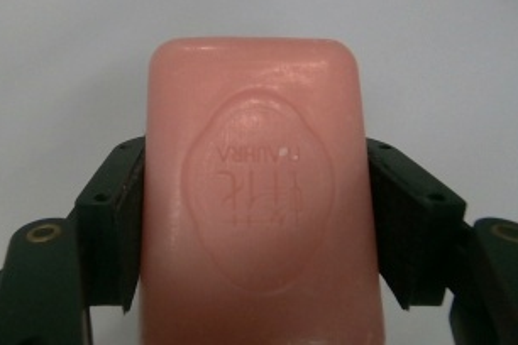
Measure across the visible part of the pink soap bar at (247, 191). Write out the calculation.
Physical size ≈ 4.9 cm
Edge pixels: (146, 191), (369, 191)
Size in pixels = 369 - 146 = 223 px
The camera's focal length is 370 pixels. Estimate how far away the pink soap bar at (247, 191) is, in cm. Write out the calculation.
Depth = focal length × physical size / size in pixels = 370 × 4.9 / 223 = 8.1 cm
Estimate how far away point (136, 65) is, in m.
0.158
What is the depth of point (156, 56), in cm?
8.7
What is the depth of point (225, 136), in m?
0.080
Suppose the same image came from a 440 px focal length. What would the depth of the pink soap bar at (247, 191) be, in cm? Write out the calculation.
Depth = focal length × physical size / size in pixels = 440 × 4.9 / 223 = 9.7 cm
